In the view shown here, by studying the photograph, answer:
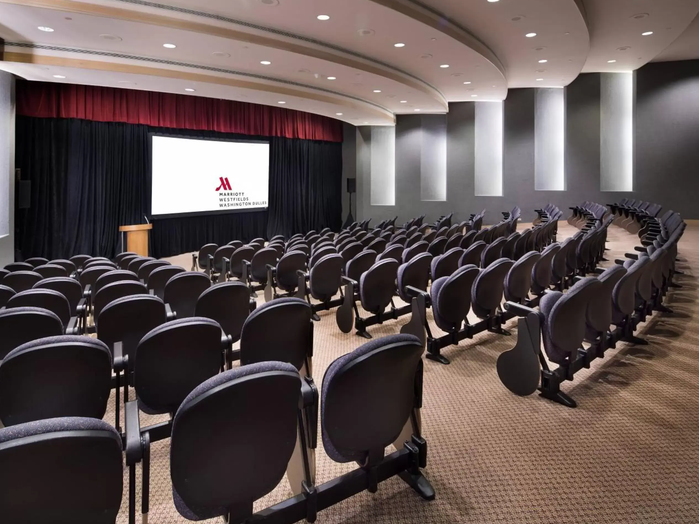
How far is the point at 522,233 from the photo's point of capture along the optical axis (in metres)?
7.09

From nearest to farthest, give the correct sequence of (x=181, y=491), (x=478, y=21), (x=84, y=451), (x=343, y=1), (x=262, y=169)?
(x=84, y=451)
(x=181, y=491)
(x=343, y=1)
(x=478, y=21)
(x=262, y=169)

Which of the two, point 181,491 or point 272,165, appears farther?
point 272,165

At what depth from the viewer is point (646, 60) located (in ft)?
41.8

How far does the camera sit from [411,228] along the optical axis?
10.7 metres

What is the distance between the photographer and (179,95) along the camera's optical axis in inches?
488

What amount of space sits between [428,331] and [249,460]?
2.54 meters

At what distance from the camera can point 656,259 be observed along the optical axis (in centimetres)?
419

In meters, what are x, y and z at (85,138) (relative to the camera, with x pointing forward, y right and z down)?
(10.80, -5.91, -2.76)

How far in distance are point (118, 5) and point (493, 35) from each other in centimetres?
655

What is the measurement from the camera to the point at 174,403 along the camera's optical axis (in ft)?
7.99

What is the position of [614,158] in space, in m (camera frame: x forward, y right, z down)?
(15.20, 8.39, -3.27)

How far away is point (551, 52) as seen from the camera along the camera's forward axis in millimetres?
10356

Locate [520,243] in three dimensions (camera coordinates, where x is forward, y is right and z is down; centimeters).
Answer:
(673, 240, -26)

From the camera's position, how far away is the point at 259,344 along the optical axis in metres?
2.65

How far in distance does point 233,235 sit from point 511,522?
44.0 feet

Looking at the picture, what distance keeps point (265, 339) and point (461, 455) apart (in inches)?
47.6

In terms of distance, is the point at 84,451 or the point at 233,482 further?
the point at 233,482

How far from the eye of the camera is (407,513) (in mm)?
2063

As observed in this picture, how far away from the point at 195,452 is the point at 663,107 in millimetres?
16713

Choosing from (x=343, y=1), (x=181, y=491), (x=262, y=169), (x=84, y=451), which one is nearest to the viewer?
(x=84, y=451)

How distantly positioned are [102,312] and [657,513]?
3028mm

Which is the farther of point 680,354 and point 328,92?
point 328,92
